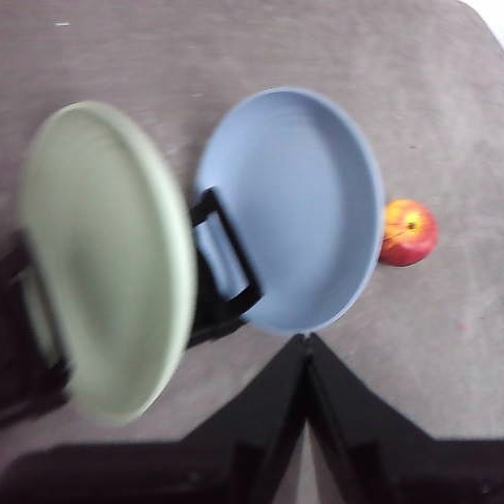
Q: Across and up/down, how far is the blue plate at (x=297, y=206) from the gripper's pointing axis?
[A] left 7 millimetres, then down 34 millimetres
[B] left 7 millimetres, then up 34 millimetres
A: [A]
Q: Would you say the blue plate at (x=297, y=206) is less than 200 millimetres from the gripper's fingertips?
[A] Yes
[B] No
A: [B]
